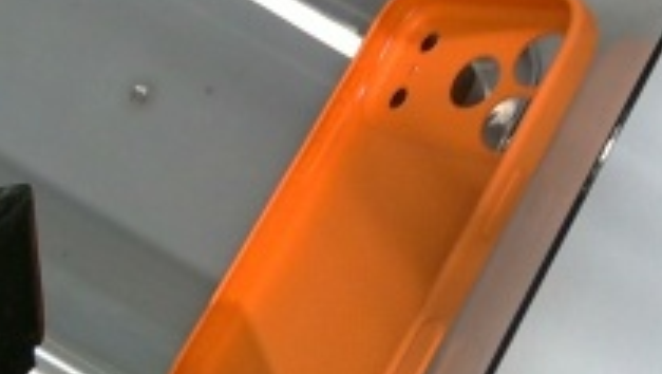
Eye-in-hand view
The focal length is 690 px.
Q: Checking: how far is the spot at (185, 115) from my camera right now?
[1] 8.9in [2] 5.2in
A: 1
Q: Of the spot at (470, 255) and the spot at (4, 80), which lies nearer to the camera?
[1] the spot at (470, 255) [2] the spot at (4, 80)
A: 1
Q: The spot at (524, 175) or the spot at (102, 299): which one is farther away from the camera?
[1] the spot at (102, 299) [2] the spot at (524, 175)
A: 1
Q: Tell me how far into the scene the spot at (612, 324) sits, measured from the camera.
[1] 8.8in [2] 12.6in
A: 1
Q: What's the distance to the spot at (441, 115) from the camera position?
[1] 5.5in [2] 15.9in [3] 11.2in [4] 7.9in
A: 4
